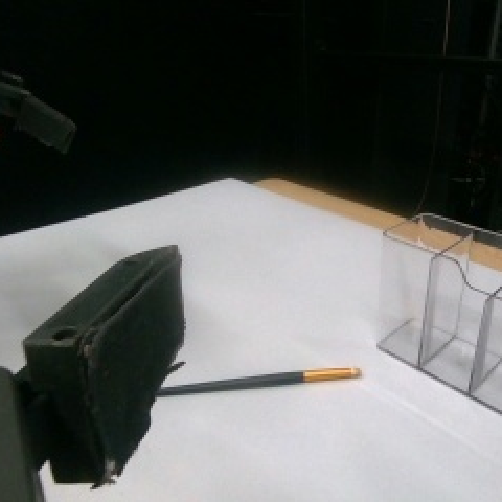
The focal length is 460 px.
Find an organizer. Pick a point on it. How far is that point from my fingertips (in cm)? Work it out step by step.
Where the fingertips would meet: at (355, 277), depth ≈ 11.2 cm
Organizer: at (436, 300), depth ≈ 31.6 cm
Ahead = object depth − fingertip depth = 31.6 − 11.2 = 20.4 cm
Right of the fingertips ≈ 7.2 cm
Down from the fingertips ≈ 2.8 cm
Total distance = √(ahead² + right² + down²) = √(20.4² + 7.2² + 2.8²) = 21.8 cm
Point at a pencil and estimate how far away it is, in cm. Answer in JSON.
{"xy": [333, 373], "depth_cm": 33.8}
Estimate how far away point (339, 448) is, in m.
0.284
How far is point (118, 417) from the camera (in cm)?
7.2
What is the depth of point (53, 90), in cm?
106.8
